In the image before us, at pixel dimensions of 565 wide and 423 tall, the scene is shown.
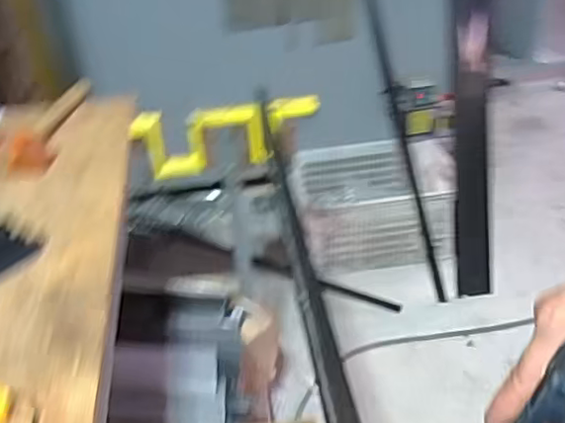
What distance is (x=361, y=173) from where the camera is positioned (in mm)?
2218

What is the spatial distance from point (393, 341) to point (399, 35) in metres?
0.992

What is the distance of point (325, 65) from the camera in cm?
203.9

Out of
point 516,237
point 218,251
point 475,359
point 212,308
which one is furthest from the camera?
point 516,237

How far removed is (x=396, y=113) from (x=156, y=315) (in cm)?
122.1

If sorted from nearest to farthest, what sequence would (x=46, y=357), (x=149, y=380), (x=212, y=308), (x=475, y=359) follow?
(x=46, y=357)
(x=149, y=380)
(x=212, y=308)
(x=475, y=359)

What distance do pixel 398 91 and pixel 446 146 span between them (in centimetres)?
29.0

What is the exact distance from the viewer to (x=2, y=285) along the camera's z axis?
75.4 centimetres

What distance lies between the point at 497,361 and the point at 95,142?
1262mm

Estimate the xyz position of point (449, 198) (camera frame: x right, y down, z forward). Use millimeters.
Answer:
(524, -45, 1969)

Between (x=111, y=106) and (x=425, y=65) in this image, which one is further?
(x=425, y=65)

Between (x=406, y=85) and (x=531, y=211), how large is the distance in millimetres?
677

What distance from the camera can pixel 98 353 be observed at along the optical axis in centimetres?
65.5

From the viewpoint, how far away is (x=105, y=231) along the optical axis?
2.745ft

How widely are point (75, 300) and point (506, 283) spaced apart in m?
1.673

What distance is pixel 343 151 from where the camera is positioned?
2174 mm

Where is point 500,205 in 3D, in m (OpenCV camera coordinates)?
(0.805, -0.028, 2.332)

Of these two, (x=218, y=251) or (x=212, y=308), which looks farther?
(x=218, y=251)

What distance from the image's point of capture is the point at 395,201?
1.950 m

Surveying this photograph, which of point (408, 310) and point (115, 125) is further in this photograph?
point (408, 310)

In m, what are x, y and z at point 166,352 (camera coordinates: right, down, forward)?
(-0.220, 0.266, 1.171)

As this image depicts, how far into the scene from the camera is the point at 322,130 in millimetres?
2128

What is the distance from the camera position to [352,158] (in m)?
2.194
